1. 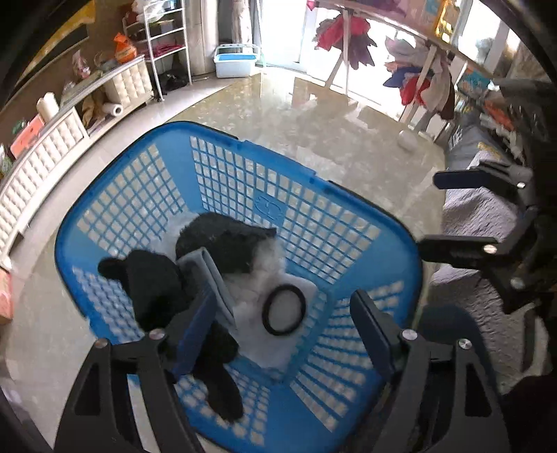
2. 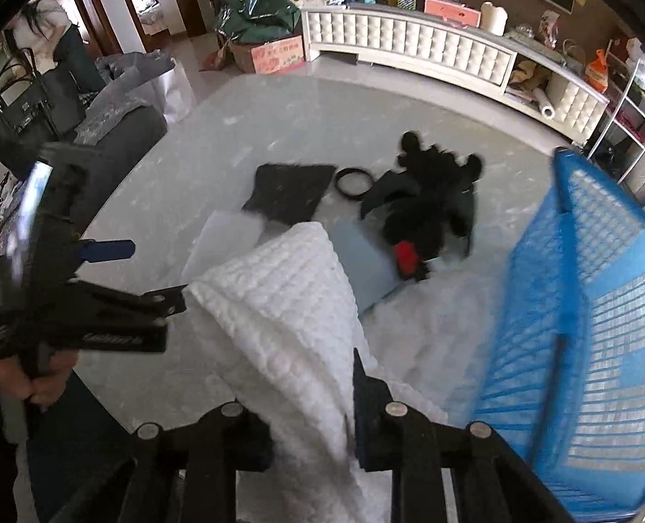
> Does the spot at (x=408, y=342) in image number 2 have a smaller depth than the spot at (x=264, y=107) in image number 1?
Yes
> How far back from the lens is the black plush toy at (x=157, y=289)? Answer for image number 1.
Approximately 119 mm
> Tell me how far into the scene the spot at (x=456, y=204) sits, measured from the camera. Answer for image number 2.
Approximately 243 mm
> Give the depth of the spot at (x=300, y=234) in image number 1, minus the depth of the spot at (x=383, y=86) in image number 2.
-986 mm
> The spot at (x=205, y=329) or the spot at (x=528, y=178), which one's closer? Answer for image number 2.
The spot at (x=205, y=329)
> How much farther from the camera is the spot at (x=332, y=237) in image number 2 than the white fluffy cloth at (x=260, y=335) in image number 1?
101 mm
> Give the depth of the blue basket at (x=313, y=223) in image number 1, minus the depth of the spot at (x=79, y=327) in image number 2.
74 mm
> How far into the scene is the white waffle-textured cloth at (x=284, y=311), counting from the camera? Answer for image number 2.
Approximately 93 mm
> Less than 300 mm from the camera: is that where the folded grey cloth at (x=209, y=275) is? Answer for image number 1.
Yes
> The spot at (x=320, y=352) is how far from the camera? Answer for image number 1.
Approximately 184 mm
